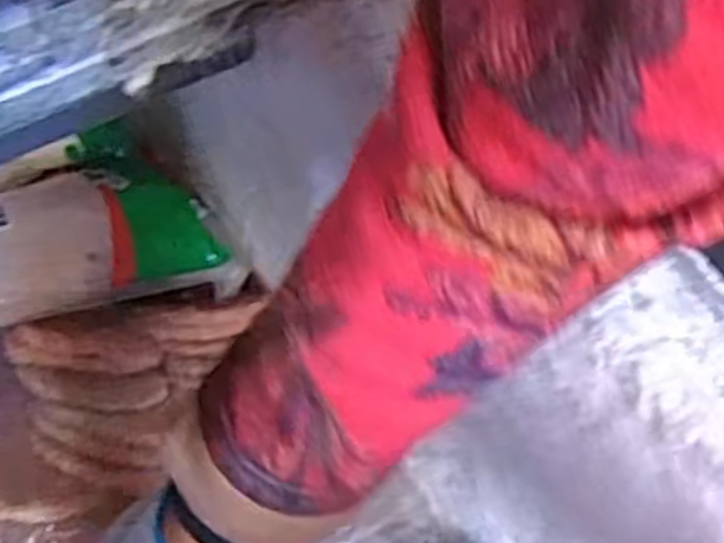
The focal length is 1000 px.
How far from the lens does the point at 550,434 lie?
0.443m

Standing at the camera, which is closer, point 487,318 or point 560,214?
point 560,214

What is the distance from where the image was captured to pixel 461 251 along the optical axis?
0.300 meters

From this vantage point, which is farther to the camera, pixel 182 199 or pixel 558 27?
pixel 182 199

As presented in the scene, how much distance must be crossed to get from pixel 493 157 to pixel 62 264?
441mm

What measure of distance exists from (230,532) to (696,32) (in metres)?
0.284

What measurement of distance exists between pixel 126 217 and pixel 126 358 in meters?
0.097

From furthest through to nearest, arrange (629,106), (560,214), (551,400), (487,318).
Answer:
1. (551,400)
2. (487,318)
3. (560,214)
4. (629,106)

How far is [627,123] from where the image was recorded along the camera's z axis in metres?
0.238

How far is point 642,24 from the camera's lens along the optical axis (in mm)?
220

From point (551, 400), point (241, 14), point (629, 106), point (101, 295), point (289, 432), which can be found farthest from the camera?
point (101, 295)

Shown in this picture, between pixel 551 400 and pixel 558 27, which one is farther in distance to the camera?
pixel 551 400

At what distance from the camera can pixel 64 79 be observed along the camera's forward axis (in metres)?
0.457

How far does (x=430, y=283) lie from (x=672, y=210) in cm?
7.3

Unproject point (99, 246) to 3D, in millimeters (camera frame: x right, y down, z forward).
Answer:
(-177, -17, 664)

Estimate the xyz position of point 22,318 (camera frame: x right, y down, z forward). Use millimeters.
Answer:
(-221, 31, 636)

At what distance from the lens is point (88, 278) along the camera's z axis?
66.0cm

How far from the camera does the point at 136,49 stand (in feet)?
1.542

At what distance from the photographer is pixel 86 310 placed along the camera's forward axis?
0.657 m

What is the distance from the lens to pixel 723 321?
1.277ft

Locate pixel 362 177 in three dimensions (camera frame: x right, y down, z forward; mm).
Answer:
(0, -30, 317)

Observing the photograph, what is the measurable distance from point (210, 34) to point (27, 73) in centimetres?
8.9

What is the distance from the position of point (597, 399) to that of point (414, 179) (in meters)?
0.154
